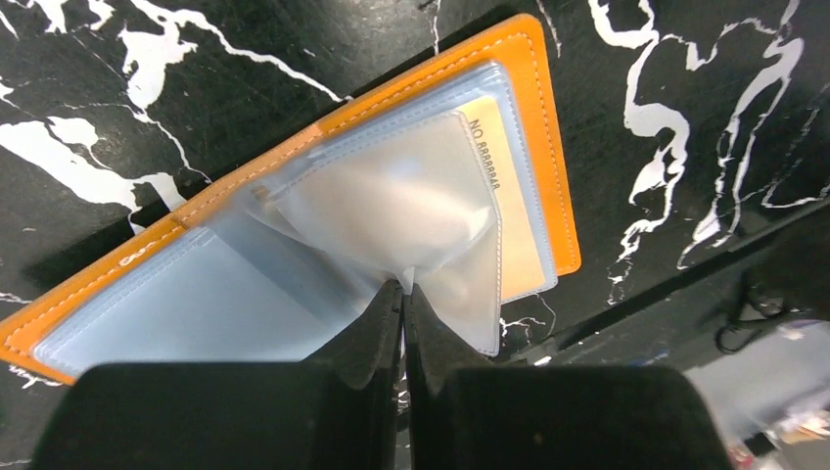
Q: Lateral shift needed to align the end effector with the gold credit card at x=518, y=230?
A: Should be 1.5 inches right.
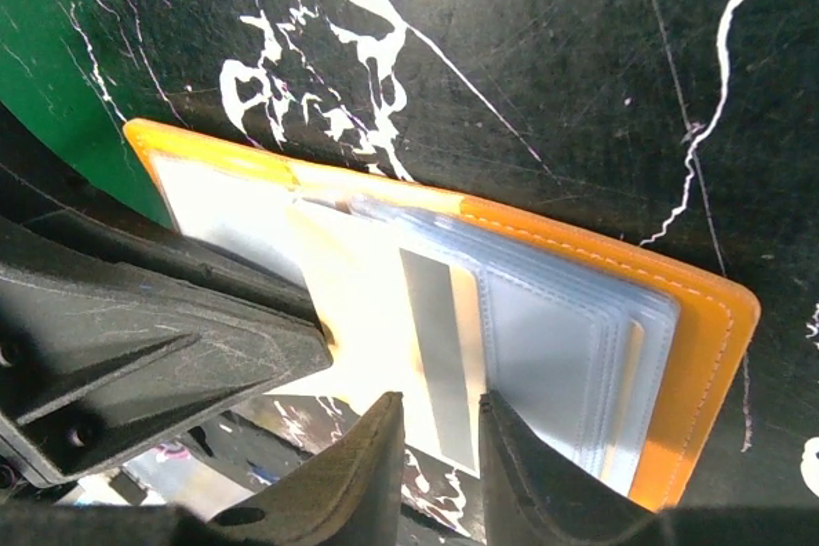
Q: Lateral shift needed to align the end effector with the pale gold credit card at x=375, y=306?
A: Should be 0.6 inches left.
